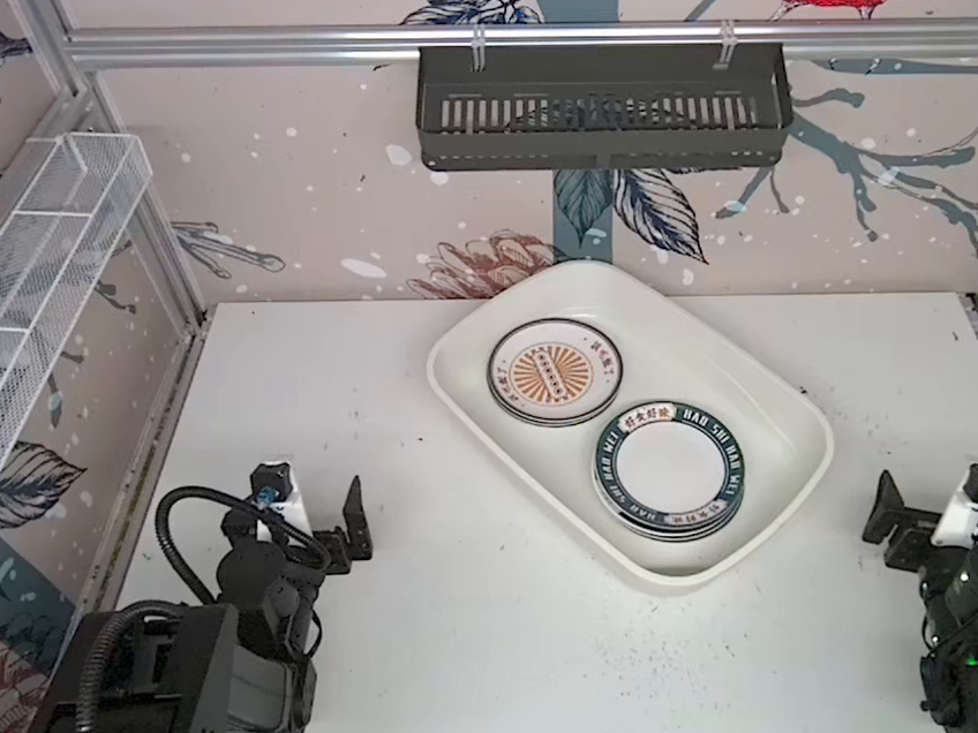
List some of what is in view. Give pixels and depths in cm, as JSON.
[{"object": "black hanging wire basket", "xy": [481, 107], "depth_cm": 95.7}, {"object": "horizontal aluminium crossbar", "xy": [414, 47], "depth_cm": 92.0}]
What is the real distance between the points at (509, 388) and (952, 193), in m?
0.658
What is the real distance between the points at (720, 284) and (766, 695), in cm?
60.3
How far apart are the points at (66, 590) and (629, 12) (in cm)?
93.3
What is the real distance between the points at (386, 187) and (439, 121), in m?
0.202
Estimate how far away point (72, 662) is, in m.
0.499
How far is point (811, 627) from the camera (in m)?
0.918
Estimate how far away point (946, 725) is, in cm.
71.0
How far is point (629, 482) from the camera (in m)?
1.008
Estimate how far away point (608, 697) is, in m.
0.877
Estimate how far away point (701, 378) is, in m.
1.102
